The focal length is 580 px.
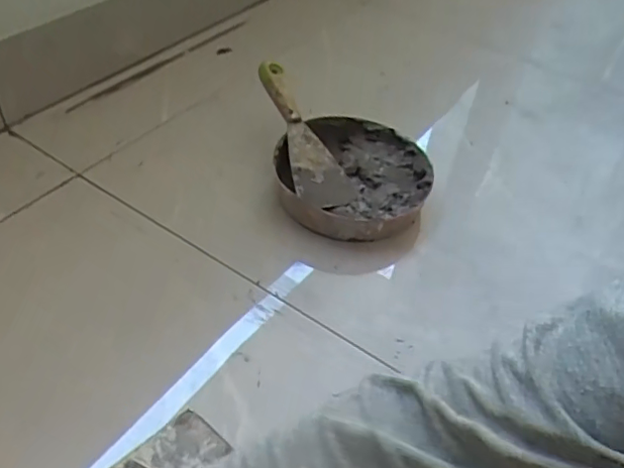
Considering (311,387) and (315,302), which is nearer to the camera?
(311,387)

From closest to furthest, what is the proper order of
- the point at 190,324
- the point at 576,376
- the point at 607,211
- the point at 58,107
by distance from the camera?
the point at 576,376 < the point at 190,324 < the point at 607,211 < the point at 58,107

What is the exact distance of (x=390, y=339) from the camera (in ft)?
1.670

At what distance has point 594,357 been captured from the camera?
20.2 cm

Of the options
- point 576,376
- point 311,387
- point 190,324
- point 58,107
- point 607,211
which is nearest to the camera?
point 576,376

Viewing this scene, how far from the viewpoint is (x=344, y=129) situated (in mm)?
693

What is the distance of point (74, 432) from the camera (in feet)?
1.446

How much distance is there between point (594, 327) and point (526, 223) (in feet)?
1.423

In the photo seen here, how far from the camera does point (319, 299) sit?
1.748ft

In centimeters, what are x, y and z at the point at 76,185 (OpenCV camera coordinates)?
(-25.1, -5.2, 61.6)

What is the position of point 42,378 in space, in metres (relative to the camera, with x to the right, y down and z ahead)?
(-0.216, 0.116, 0.466)

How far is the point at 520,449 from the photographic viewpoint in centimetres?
20.9

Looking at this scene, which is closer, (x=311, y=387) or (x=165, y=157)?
(x=311, y=387)

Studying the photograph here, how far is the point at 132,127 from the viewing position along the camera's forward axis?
702mm

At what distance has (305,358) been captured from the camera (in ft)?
1.589

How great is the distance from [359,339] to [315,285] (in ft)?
0.222

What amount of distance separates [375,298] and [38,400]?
0.970 ft

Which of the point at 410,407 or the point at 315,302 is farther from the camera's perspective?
the point at 315,302

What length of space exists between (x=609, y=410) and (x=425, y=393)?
6.8 centimetres

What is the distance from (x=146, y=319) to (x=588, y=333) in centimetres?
39.6

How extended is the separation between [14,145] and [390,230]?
0.440 metres

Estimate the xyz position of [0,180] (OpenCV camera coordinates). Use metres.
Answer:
(-0.334, -0.058, 0.622)

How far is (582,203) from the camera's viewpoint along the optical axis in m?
0.651
